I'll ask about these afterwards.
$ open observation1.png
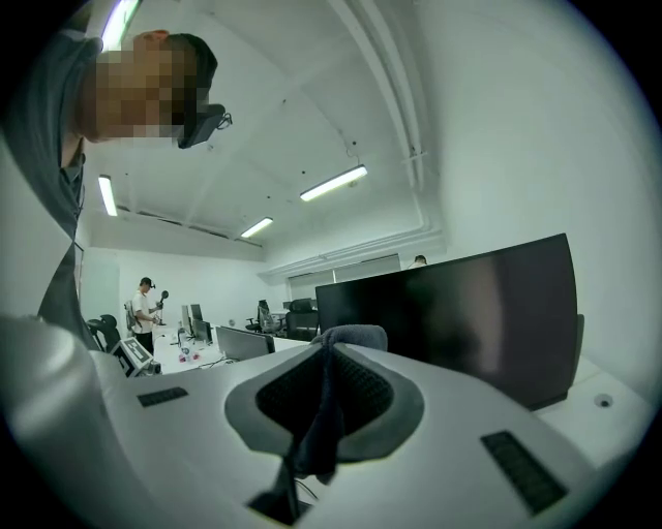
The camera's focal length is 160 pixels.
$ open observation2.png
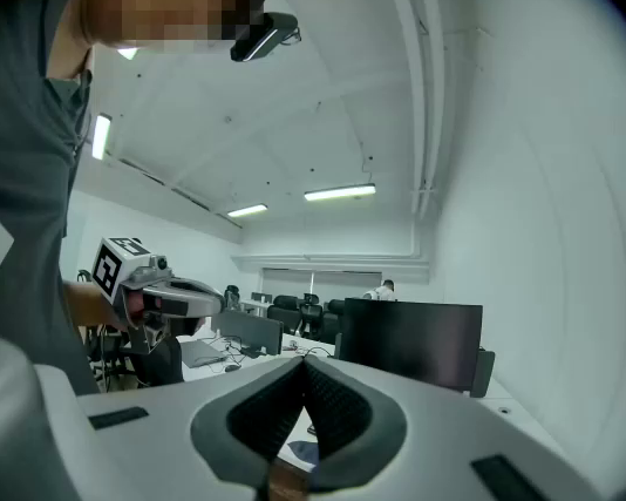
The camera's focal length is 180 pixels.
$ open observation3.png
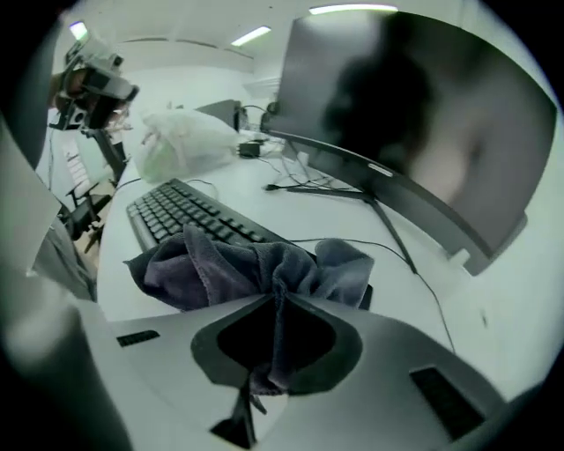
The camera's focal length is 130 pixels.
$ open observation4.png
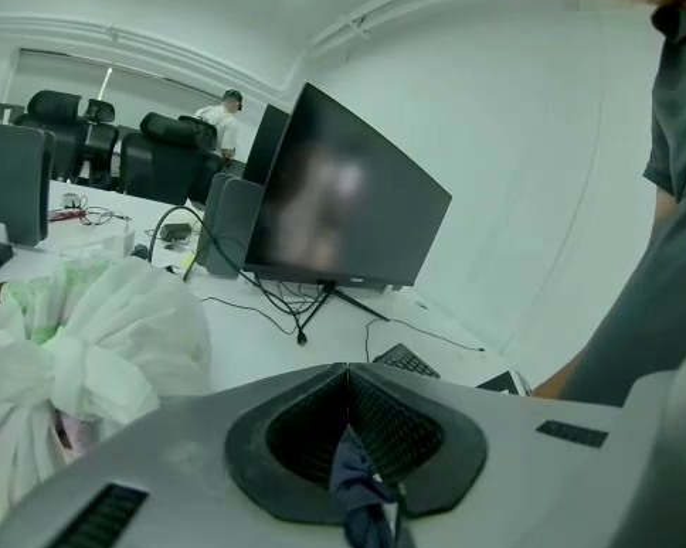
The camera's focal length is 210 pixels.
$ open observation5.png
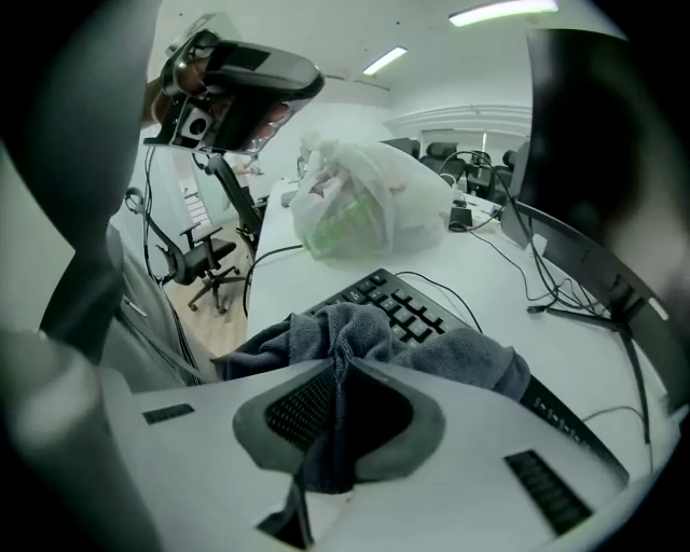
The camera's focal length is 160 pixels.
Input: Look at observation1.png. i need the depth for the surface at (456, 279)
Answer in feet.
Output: approx. 0.8 feet
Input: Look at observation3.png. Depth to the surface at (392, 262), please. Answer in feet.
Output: approx. 0.6 feet
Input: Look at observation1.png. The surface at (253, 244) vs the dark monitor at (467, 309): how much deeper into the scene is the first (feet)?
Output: approx. 15.6 feet
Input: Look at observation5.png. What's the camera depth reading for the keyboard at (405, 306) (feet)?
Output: approx. 0.5 feet
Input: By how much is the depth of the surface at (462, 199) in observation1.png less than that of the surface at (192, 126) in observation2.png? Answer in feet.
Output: 2.2 feet
